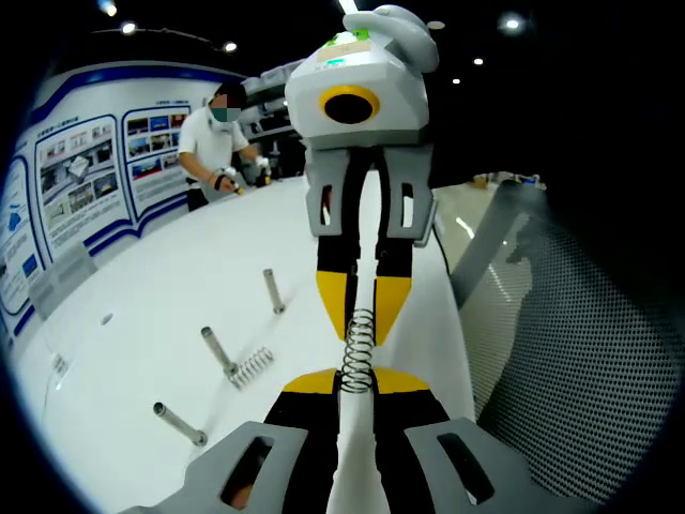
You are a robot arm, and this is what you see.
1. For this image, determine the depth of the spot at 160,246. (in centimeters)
57.1 cm.
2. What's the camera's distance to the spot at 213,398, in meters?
0.159 m.
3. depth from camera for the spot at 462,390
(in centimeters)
15.8 cm.
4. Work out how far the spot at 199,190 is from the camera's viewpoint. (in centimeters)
117.5 cm.
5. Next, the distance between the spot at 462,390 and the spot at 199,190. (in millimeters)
1576 mm.
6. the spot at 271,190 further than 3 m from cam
No.
